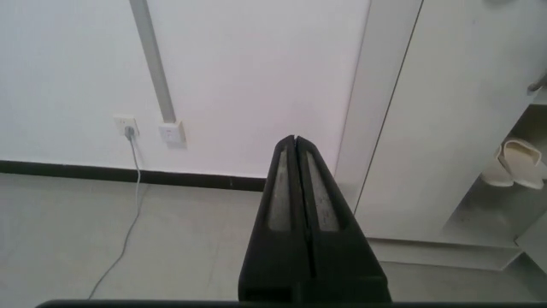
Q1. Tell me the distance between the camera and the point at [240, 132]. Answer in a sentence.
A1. The photo places the point at [240, 132] at a depth of 0.979 m.

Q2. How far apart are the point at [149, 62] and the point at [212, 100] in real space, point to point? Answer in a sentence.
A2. The point at [212, 100] lies at a distance from the point at [149, 62] of about 0.214 m.

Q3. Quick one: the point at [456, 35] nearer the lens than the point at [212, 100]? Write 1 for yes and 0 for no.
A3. 1

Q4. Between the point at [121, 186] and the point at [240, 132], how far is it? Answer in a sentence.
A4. In the real scene, the point at [240, 132] and the point at [121, 186] are separated by 0.582 m, point to point.

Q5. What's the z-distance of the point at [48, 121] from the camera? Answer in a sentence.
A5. The point at [48, 121] lies at roughly 1.014 m from the camera.

